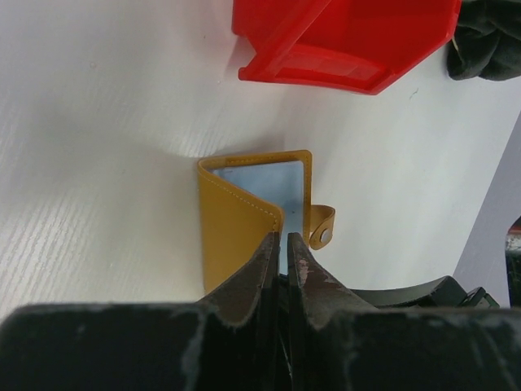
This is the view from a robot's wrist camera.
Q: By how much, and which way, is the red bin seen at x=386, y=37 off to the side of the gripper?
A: 6.9 cm to the right
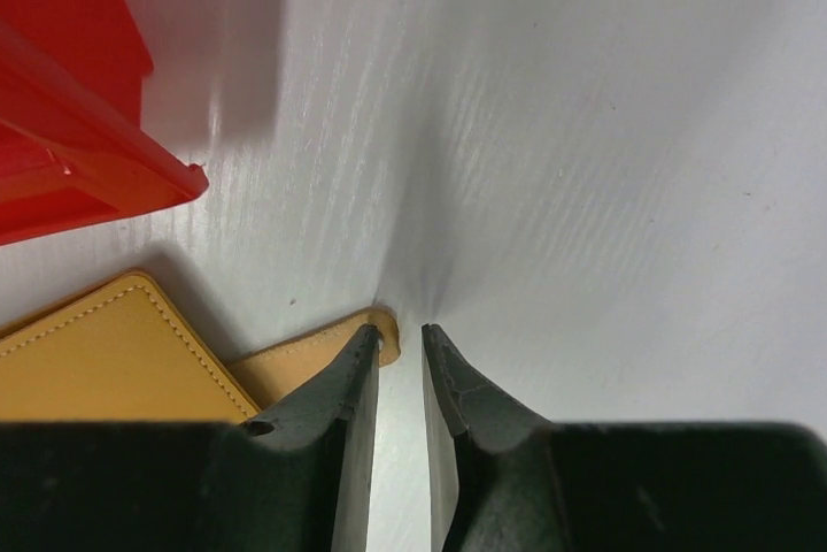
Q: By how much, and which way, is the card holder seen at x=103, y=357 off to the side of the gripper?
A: 8.7 cm to the left
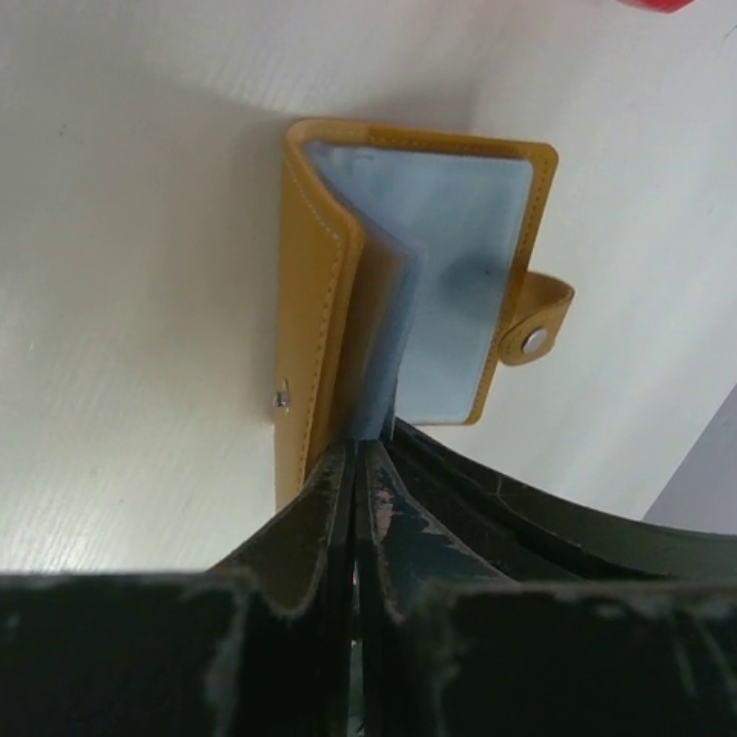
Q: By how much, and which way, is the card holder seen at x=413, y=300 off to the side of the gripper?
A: 1.3 cm to the right
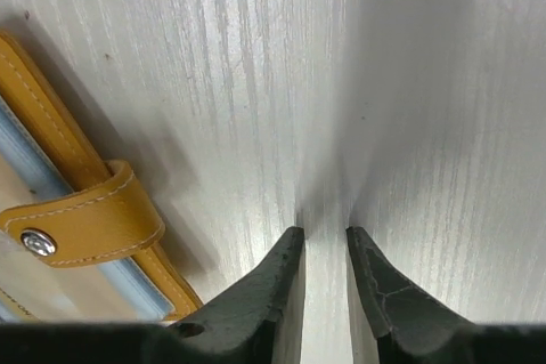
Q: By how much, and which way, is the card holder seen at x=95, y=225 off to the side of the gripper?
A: 5.9 cm to the left
